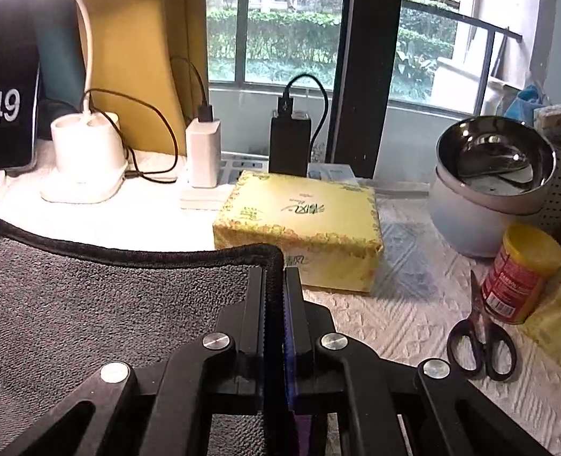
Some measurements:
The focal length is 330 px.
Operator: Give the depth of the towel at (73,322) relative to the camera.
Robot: 126 mm.
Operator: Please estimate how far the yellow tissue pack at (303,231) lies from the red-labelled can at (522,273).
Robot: 168 mm.
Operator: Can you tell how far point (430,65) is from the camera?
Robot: 2009 mm.
